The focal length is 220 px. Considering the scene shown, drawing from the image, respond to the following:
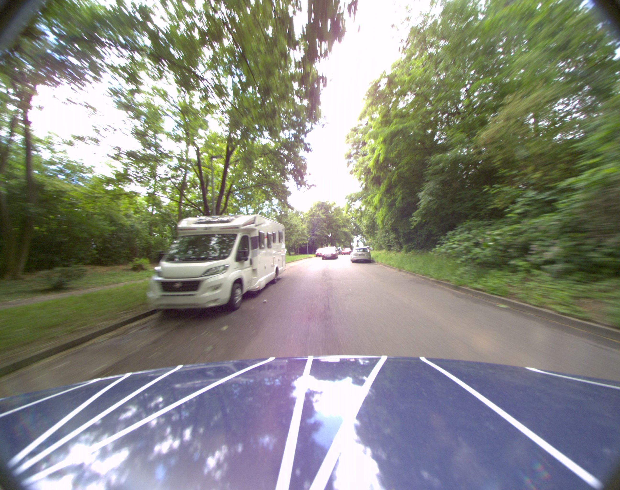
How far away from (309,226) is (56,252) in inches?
1338

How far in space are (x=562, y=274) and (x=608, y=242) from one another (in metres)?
1.00

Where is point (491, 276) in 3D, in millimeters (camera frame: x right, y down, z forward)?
(5534, 895, 6675)

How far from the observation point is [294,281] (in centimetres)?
1056

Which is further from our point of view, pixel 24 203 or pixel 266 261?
pixel 24 203

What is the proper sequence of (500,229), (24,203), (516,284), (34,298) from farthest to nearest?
(24,203) > (34,298) > (500,229) > (516,284)

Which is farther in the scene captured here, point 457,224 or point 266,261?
point 457,224

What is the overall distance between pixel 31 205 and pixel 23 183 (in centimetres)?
109

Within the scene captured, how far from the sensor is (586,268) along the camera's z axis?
4.83 metres

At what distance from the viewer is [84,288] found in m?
10.9

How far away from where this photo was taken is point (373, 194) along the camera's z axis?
20300mm

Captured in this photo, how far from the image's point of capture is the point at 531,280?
5834 mm

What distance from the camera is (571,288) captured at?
4.73 m

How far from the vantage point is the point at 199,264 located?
17.5 feet

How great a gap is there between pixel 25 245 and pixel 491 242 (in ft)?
68.0

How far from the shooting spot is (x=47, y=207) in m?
11.5

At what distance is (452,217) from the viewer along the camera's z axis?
37.3 ft

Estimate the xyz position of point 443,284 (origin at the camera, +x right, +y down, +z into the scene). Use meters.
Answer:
(4.76, 1.32, 7.85)

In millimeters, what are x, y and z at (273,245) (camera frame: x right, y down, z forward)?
(-1617, -97, 9254)

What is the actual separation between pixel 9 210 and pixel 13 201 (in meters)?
3.20

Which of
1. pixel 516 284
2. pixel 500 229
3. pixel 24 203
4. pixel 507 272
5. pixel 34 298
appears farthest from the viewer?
pixel 24 203

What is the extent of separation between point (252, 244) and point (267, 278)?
187 centimetres

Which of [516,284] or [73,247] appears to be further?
[73,247]
